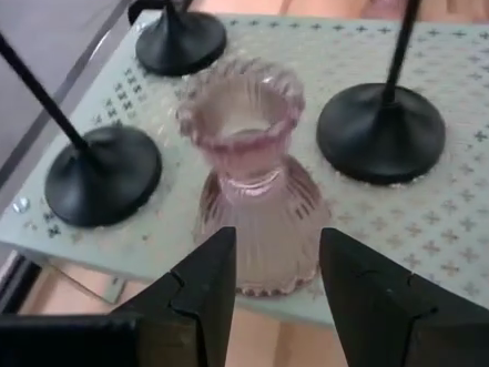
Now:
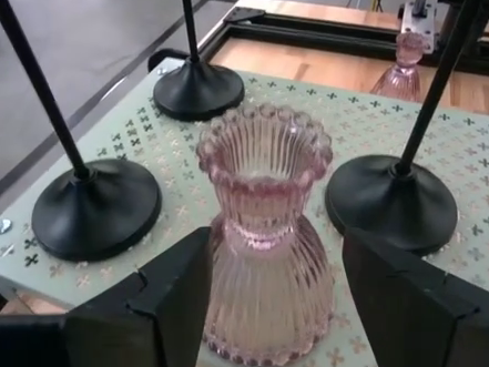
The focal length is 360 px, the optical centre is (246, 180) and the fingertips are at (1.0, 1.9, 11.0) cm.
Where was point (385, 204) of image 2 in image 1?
[373, 134]
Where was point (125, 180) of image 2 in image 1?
[123, 146]
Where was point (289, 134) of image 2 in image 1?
[264, 86]
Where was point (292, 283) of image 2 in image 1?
[286, 221]
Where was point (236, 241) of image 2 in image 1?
[231, 191]
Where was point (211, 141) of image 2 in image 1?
[188, 106]
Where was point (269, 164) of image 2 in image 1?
[249, 117]
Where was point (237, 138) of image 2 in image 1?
[214, 98]
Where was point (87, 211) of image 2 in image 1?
[93, 181]
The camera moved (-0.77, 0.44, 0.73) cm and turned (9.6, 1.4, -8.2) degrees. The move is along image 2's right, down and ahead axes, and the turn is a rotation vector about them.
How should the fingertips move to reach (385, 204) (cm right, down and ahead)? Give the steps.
Same point in image 1: (373, 134)
Lens distortion: small
Without the rotation = (373, 134) rotated by (-9.6, -1.4, 8.2) degrees = (364, 212)
Disparity in x = 364 - 385 = -21 px
Pixels from centre = 364 - 246 = 118 px
Depth = (focal length * move right - pixels from centre * move ahead) / disparity = (360 * (-0.77) - 118 * 0.73) / (-21) = (-277.2 - 86.14) / (-21) = -363.34 / (-21) = 17.3 cm
Right of the camera = (x - centre x) * depth / focal length = (385 - 246) * 17.3 / 360 = 6.7 cm
Down from the camera = (y - centre y) * depth / focal length = (204 - 180) * 17.3 / 360 = 1.2 cm
Offset = (right, down, depth) - fingertips = (6.7, 1.2, 17.3) - (1.0, 1.9, 11.0) = (5.7, -0.7, 6.3) cm
Between the fingers? no
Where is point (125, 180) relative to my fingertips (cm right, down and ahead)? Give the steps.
Same point in image 1: (123, 146)
Lens distortion: small
Without the rotation = (123, 146) rotated by (-9.6, -1.4, 8.2) degrees = (116, 188)
Disparity in x = 116 - 125 = -9 px, too small to triangulate
Depth by eye ~ 19.6 cm
Right of the camera = (x - centre x) * depth / focal length = (125 - 246) * 19.6 / 360 = -6.6 cm
Down from the camera = (y - centre y) * depth / focal length = (180 - 180) * 19.6 / 360 = 0.0 cm
Offset = (right, down, depth) - fingertips = (-6.6, 0.0, 19.6) - (1.0, 1.9, 11.0) = (-7.6, -1.9, 8.6) cm
Between the fingers? no
